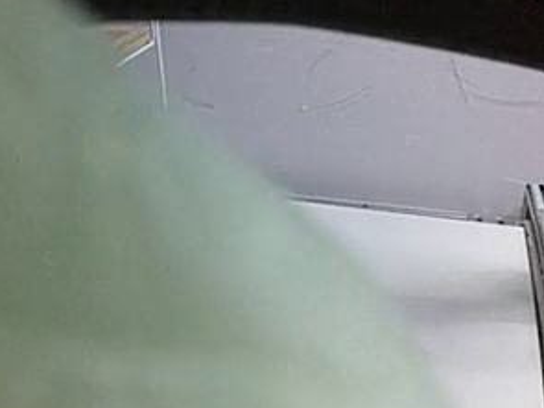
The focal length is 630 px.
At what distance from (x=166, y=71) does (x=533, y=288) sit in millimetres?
530

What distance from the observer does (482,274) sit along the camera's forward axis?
0.675 m

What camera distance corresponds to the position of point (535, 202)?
2.477 ft

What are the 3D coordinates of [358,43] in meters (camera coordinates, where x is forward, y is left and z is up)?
(0.737, -0.106, 0.192)

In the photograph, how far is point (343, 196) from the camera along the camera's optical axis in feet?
2.744

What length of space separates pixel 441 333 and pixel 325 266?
0.155 m

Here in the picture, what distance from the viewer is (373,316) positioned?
61.8cm

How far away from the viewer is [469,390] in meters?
0.532

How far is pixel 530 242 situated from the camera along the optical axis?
72.3cm

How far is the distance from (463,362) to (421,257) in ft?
0.550

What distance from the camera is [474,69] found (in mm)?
720

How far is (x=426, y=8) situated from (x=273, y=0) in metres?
0.014

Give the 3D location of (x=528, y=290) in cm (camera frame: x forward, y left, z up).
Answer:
(64.6, -28.0, -9.5)

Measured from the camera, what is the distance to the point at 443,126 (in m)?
0.762

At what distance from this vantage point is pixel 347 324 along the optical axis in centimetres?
61.1

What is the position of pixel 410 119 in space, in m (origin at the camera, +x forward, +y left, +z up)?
(0.766, -0.173, 0.104)

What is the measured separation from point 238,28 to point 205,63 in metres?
0.067

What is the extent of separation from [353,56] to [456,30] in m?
0.715
